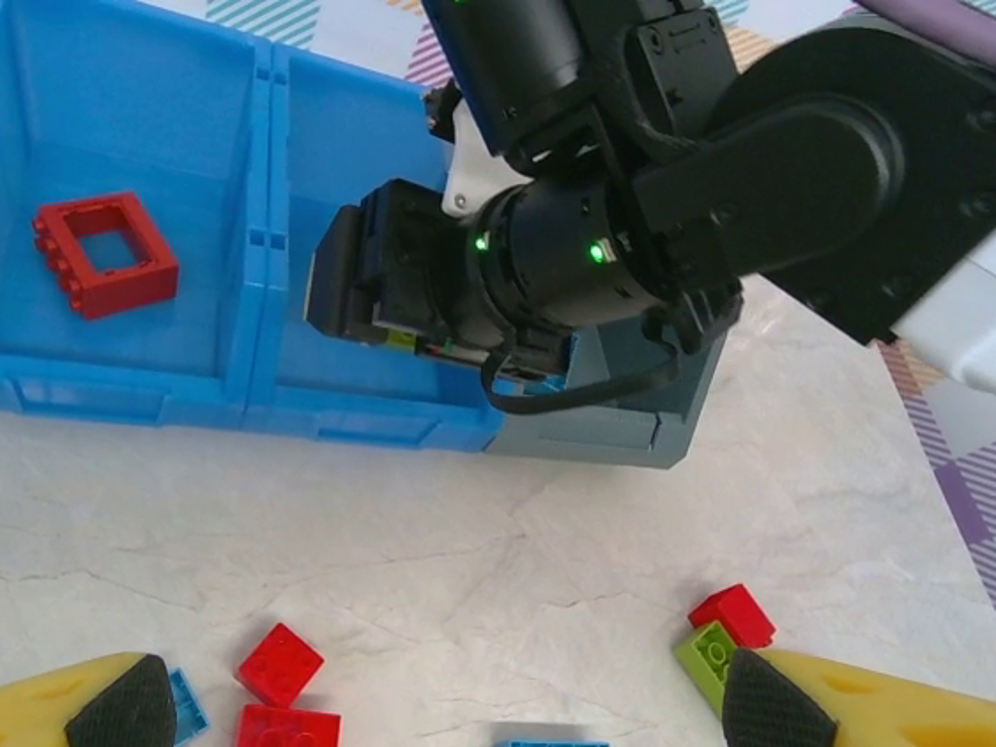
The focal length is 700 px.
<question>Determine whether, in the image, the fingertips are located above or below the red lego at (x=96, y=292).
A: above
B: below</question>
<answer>B</answer>
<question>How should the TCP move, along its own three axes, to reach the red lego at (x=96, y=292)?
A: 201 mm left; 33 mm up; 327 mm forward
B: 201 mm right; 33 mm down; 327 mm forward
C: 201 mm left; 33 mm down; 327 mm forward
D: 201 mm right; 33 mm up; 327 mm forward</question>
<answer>C</answer>
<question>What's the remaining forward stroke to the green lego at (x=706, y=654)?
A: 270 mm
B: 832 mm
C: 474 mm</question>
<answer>A</answer>
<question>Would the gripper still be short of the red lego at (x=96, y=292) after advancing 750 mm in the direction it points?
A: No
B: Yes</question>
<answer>A</answer>
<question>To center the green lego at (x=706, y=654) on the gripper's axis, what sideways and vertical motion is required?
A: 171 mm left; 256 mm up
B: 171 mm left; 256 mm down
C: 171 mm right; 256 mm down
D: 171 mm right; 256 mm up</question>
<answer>C</answer>
